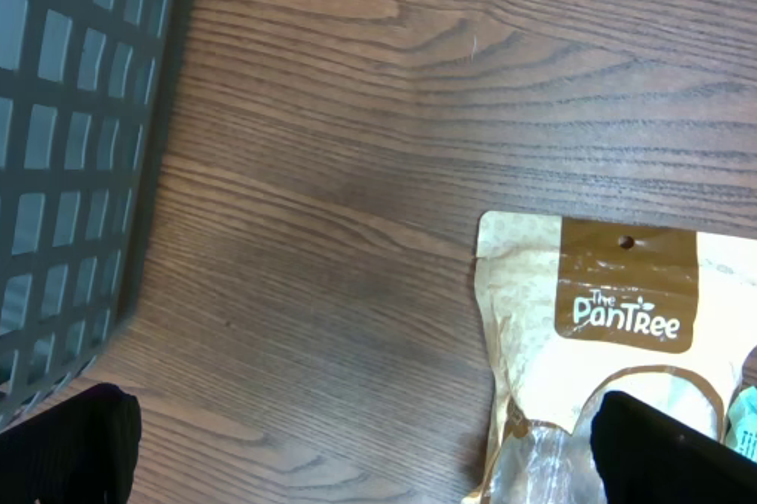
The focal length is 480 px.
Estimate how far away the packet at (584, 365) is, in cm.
25.1
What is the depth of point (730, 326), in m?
0.246
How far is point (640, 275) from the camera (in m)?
0.250
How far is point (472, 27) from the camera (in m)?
0.271
